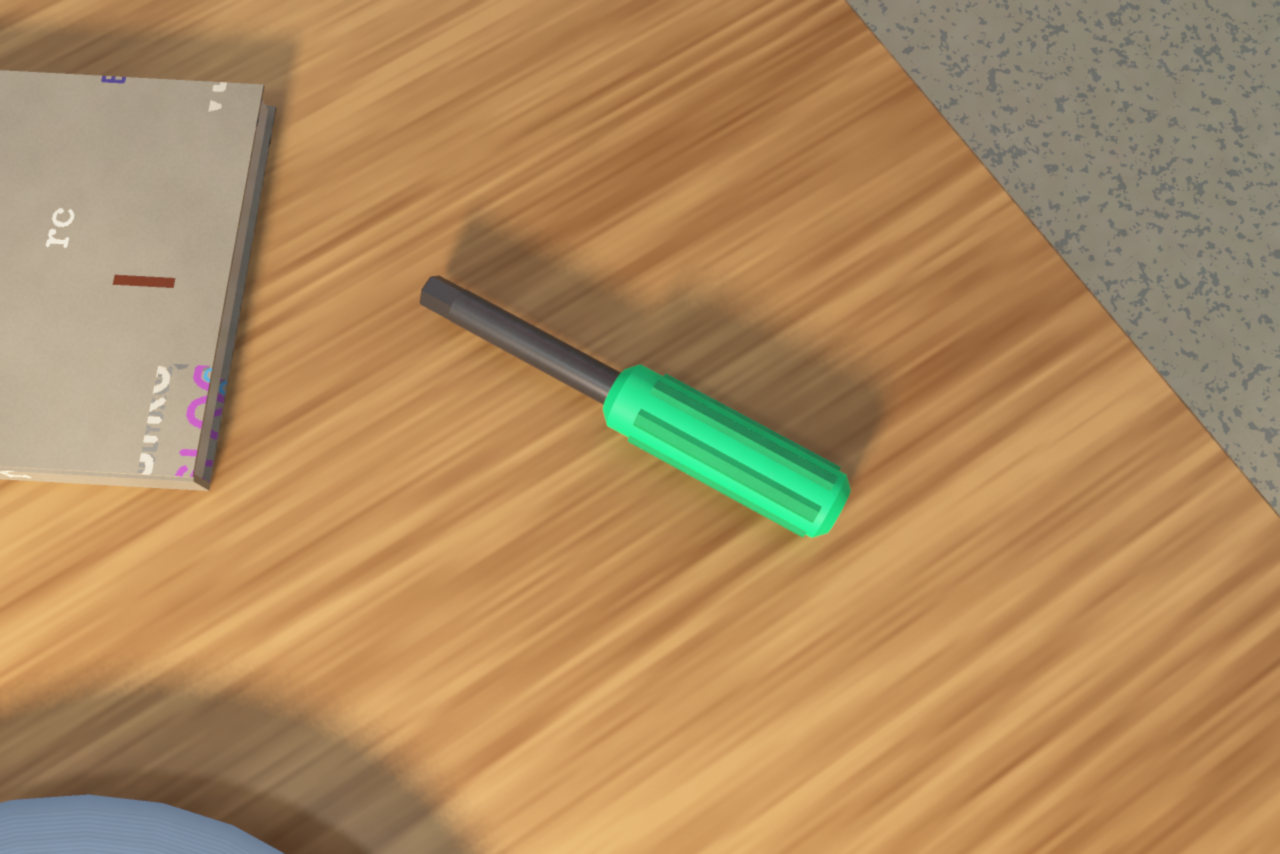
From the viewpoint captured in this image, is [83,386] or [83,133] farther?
[83,133]

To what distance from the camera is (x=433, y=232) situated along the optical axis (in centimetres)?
30.6

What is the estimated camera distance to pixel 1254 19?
3.697 feet

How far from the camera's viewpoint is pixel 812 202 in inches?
12.20

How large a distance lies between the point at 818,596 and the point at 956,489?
4.9cm

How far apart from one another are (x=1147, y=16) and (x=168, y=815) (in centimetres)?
122.4

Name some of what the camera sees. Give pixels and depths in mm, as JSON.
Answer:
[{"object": "screwdriver", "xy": [669, 419], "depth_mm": 270}]

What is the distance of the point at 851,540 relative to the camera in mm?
281

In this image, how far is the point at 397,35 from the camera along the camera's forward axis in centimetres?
32.5

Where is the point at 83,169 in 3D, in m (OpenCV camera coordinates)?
(-0.158, -0.073, 0.297)

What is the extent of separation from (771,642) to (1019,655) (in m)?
0.065

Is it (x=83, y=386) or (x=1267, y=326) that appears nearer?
(x=83, y=386)

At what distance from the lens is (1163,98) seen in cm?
109.8

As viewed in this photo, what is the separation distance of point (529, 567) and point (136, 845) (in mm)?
112

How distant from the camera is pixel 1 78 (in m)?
0.305

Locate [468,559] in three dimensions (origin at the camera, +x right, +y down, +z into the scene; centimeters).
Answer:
(-4.6, 3.5, 27.9)

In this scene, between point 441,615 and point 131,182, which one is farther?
point 131,182

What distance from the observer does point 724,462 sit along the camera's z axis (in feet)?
0.877
